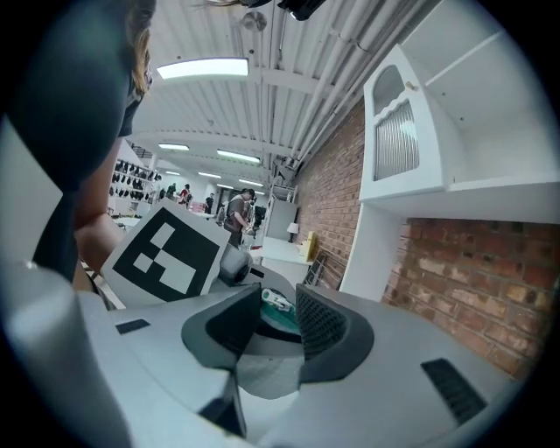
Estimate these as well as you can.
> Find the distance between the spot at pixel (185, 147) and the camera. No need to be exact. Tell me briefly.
Maybe 9 feet.
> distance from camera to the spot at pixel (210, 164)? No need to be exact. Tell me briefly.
About 11 feet from the camera.
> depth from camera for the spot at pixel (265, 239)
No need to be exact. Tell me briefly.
Maybe 7 feet.
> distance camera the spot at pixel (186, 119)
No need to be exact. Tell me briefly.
Depth: 6 feet.
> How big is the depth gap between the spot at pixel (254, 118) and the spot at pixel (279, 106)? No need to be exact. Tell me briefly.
Around 1 foot deeper.
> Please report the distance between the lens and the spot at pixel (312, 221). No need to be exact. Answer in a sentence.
The depth is 6 feet.
